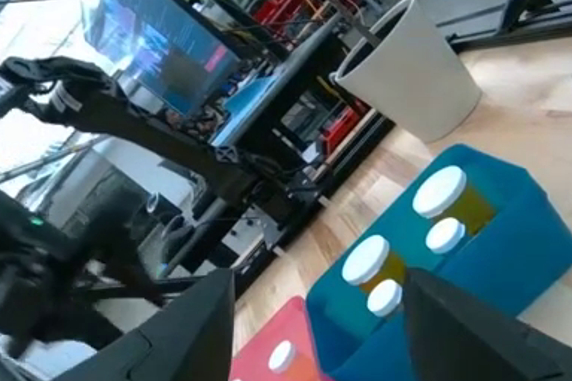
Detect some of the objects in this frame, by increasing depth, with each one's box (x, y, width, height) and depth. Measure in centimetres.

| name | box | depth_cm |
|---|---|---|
| pill bottle | [426, 217, 42, 40] | 32.5 |
| pill bottle | [413, 165, 83, 72] | 35.2 |
| pill bottle | [341, 235, 66, 60] | 37.5 |

